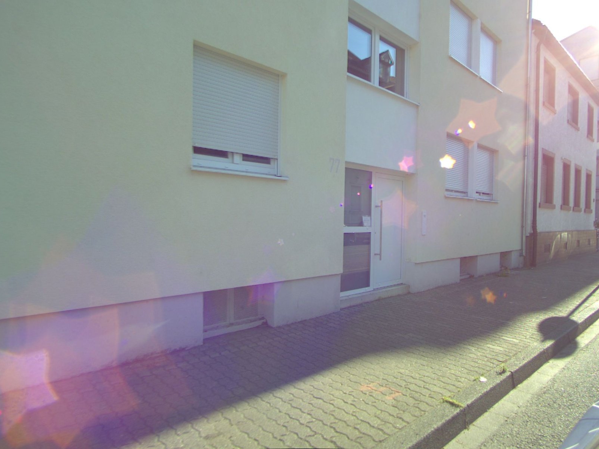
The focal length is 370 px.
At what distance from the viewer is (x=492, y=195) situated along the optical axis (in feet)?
31.3

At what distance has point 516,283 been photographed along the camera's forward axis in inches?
315

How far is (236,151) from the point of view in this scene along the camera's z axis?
4.33 m

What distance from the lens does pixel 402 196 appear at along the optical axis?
6.96 metres

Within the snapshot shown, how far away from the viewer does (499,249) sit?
9.60 metres

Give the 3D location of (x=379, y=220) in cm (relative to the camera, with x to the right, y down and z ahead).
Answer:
(141, -7, 651)

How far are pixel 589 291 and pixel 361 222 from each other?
5026mm

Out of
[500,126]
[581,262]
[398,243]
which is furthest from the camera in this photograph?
[581,262]

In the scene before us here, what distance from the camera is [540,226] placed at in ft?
37.8

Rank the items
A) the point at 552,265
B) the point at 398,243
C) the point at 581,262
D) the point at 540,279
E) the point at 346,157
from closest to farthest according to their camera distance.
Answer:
the point at 346,157 < the point at 398,243 < the point at 540,279 < the point at 552,265 < the point at 581,262

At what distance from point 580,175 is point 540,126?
256 inches

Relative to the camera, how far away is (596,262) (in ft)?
40.5

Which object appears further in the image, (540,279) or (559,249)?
(559,249)

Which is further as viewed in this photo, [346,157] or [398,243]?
[398,243]

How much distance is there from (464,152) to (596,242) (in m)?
13.2

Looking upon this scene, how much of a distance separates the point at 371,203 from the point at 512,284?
13.1 ft

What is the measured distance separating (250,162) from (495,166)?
762 centimetres

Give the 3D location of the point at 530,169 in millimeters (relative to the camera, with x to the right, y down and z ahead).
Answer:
(6764, -1541, 10733)

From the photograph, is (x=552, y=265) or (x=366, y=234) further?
(x=552, y=265)

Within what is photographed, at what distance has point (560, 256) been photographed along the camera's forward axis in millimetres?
12948

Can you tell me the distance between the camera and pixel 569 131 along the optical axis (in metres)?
13.5

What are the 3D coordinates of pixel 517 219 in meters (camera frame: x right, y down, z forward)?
(6.21, -0.14, 10.44)

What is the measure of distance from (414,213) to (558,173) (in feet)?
29.1
